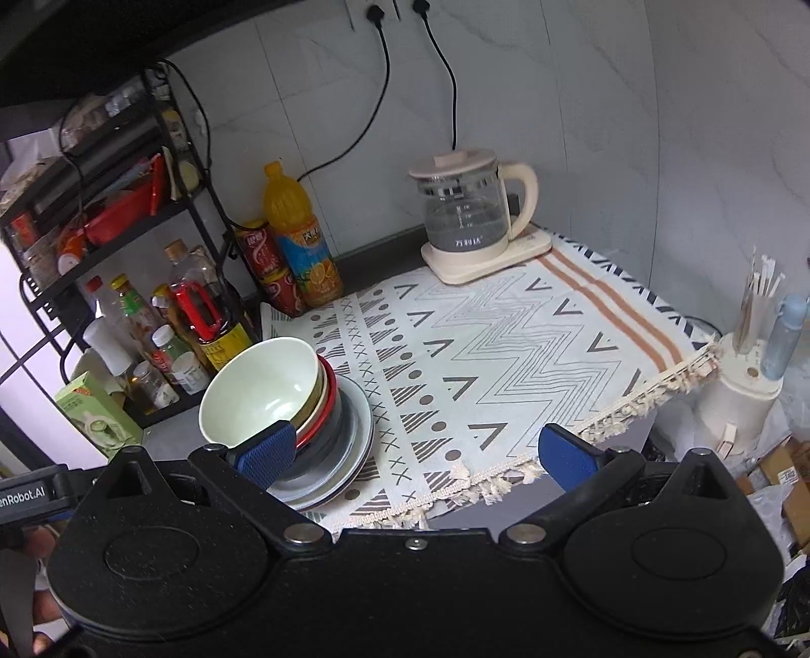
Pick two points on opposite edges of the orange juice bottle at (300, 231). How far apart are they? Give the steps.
Actual size ≈ 7.9 cm
Edges: (276, 241), (319, 224)
Size in pixels = sqrt((319 - 276)^2 + (241 - 224)^2) = 46 px
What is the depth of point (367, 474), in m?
0.396
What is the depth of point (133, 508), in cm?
5.1
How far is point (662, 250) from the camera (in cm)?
101.5
